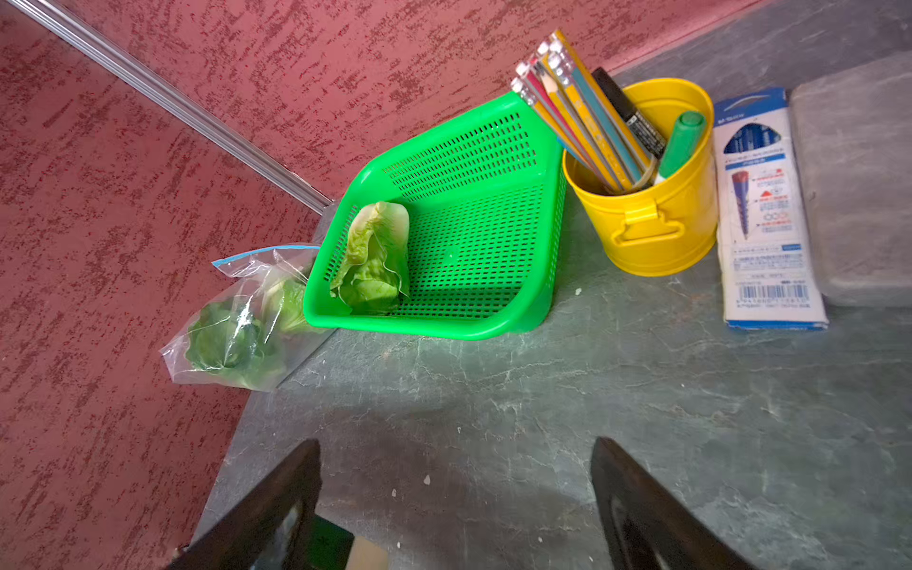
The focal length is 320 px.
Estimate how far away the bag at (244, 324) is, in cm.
44.0
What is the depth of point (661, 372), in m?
0.253
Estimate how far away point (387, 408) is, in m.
0.413
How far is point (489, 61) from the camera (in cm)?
46.0
